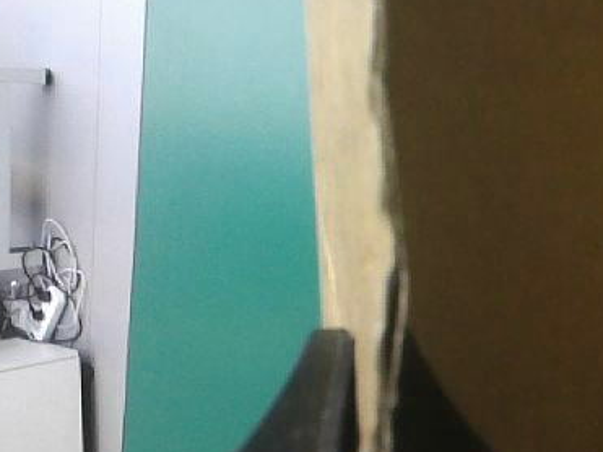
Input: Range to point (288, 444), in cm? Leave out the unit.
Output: 8.6
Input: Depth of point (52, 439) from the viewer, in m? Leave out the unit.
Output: 3.789
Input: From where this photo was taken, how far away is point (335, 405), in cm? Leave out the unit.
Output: 9.4
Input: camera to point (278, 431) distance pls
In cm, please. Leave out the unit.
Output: 8.9
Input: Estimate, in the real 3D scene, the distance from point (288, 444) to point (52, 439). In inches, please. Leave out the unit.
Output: 156.5
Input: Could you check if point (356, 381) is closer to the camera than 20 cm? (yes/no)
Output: Yes
